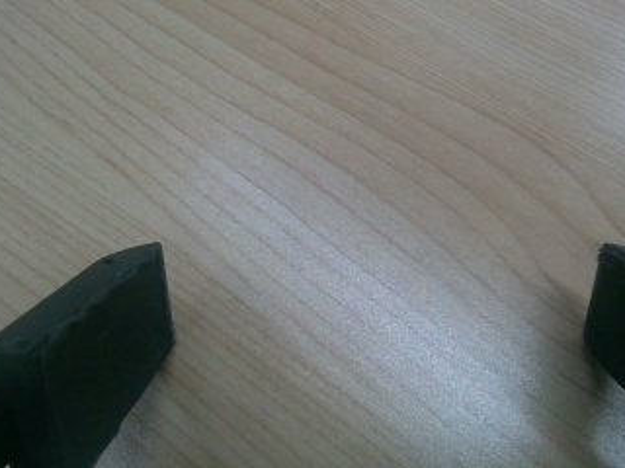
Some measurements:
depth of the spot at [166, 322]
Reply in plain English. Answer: The spot at [166, 322] is at a depth of 84 mm.
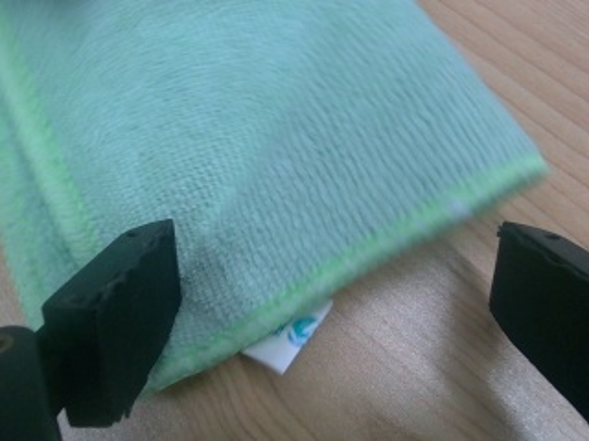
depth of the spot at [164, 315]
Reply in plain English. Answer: The spot at [164, 315] is at a depth of 83 mm.
